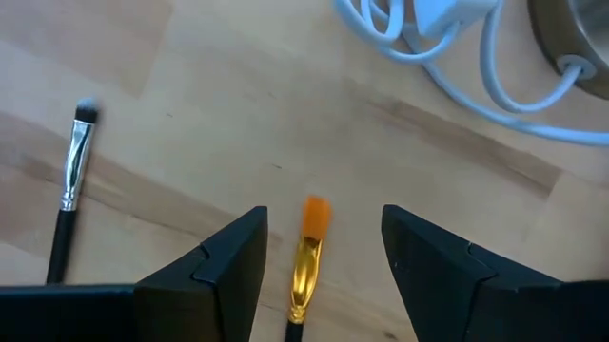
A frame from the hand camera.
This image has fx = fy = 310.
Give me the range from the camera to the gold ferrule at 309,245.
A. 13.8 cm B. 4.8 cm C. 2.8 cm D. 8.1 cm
A
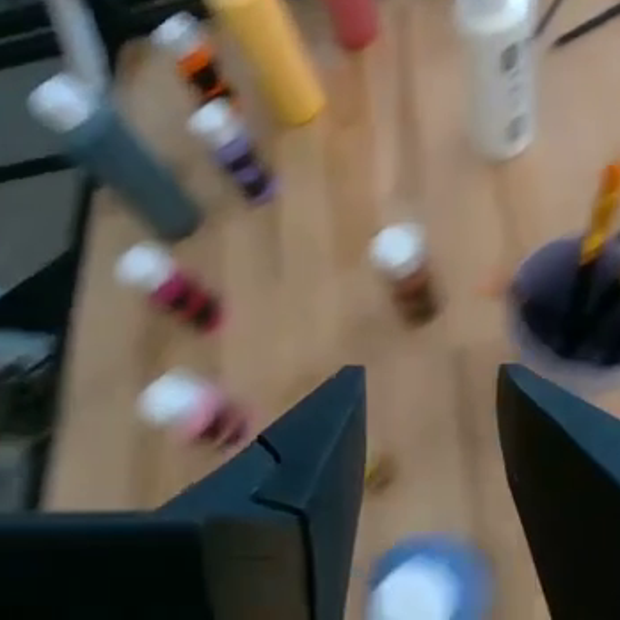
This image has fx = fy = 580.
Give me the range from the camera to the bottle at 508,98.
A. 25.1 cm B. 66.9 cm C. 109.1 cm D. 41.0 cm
D
